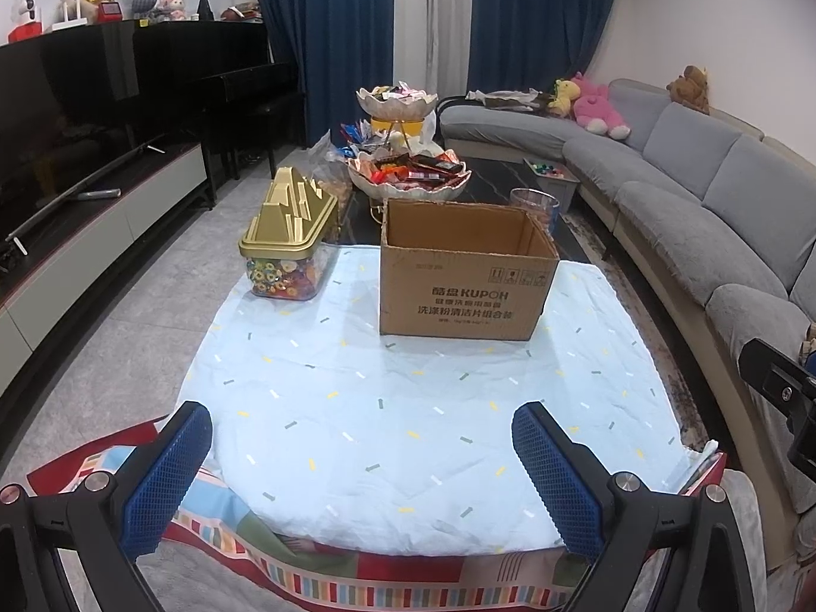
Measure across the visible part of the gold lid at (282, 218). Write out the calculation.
True span ≈ 10.4 cm
Edges: (261, 207), (319, 239)
Apparent span = √((319 - 261)² + (239 - 207)²) = 66 px
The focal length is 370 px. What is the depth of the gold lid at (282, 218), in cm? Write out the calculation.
Depth = focal length · true span / apparent span = 370 · 10.4 / 66 = 58.3 cm
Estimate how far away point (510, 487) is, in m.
0.339
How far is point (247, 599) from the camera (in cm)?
22.5
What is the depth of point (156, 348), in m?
1.073
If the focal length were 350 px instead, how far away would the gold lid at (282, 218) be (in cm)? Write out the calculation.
Depth = focal length · true span / apparent span = 350 · 10.4 / 66 = 55.2 cm
